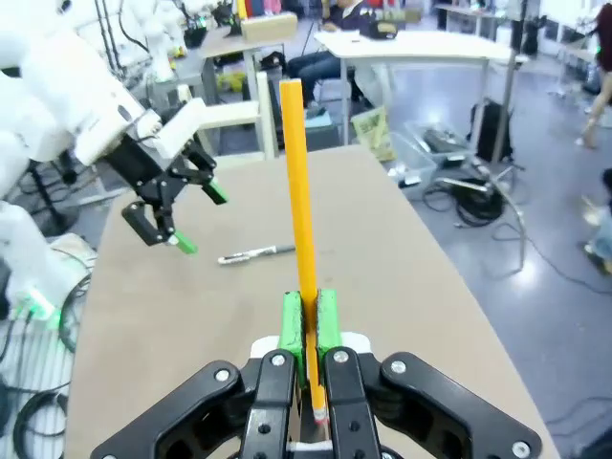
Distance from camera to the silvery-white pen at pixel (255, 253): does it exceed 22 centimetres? yep
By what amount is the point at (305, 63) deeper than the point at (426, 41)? 95 centimetres
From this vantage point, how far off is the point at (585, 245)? 157 centimetres
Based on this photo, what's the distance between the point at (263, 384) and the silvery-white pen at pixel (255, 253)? 45 centimetres
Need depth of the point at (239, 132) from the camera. 283 centimetres
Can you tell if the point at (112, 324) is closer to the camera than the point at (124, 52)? yep
